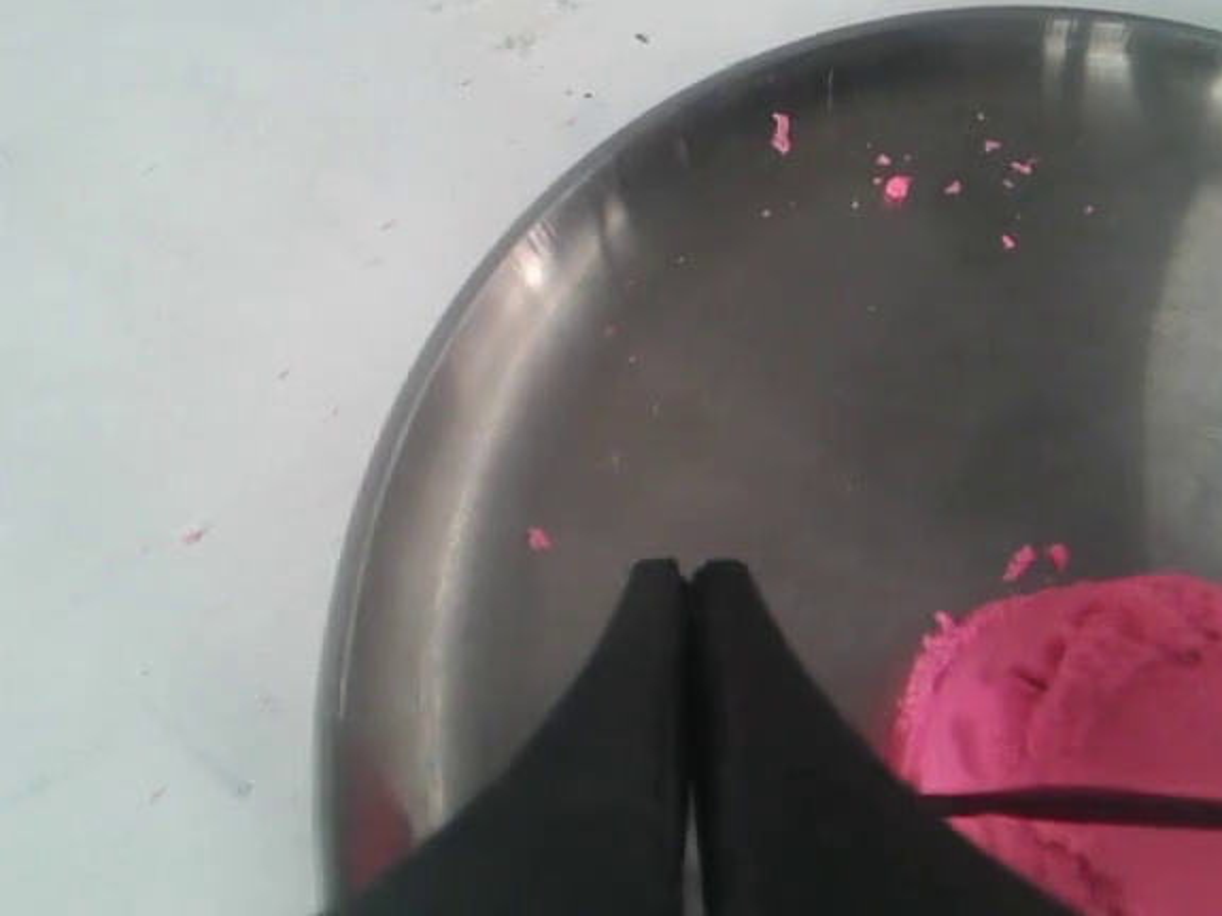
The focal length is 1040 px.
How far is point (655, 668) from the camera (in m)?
0.090
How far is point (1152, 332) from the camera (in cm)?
20.4
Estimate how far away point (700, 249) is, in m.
0.202
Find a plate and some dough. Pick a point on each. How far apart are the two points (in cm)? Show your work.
Plate: pixel (853, 362), depth ≈ 19.6 cm
Dough: pixel (1148, 696), depth ≈ 13.3 cm
Difference in the image plane ≈ 4.9 cm
Depth difference = 19.6 - 13.3 = 6.3 cm
Total distance = sqrt(difference in the image plane^2 + depth difference^2) = sqrt(4.9^2 + 6.3^2) = 8.0 cm
